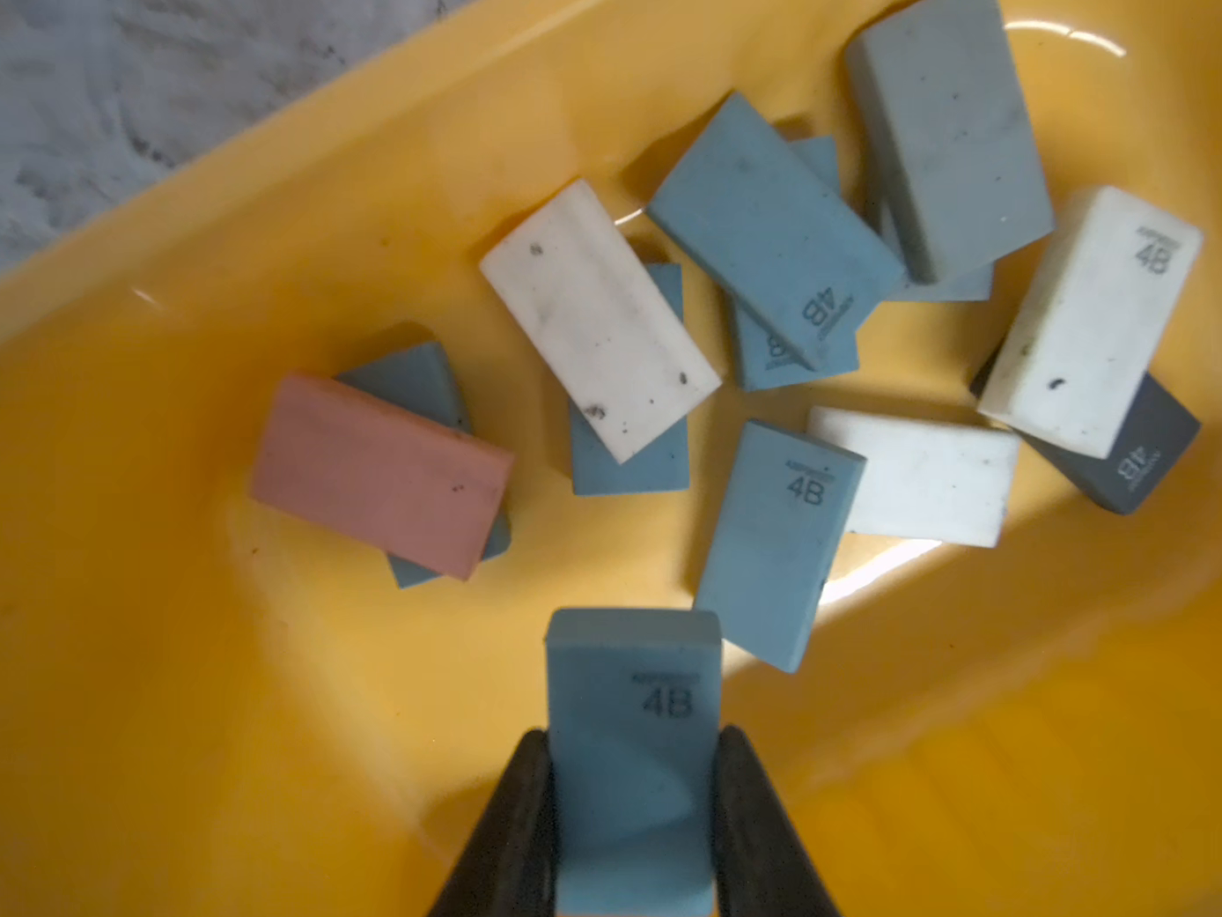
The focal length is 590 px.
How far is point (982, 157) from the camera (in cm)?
11.3
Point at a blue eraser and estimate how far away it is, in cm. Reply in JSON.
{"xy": [632, 660], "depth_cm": 8.4}
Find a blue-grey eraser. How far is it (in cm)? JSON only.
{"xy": [773, 234], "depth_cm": 11.1}
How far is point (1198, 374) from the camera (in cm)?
14.0
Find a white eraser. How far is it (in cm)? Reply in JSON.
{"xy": [1101, 297], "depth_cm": 12.0}
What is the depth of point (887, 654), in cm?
14.6
